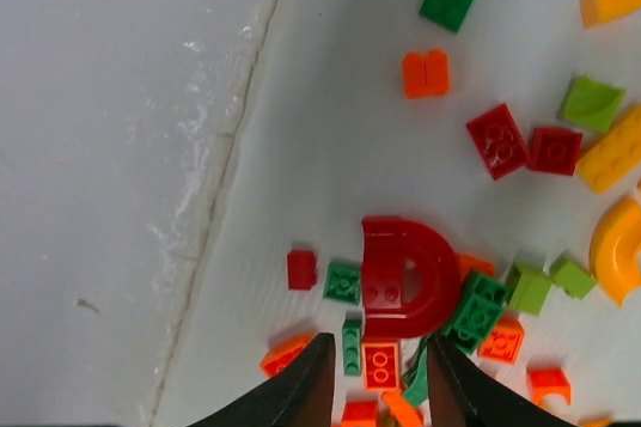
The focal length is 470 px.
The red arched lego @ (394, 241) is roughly 3.9 centimetres across.
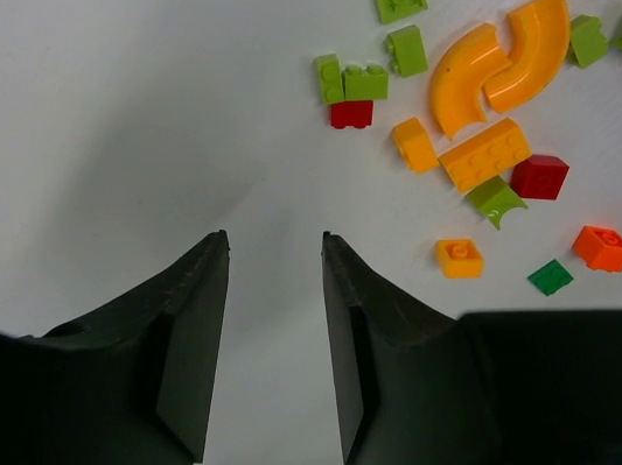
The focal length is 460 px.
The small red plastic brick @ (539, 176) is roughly 1.9 centimetres across.
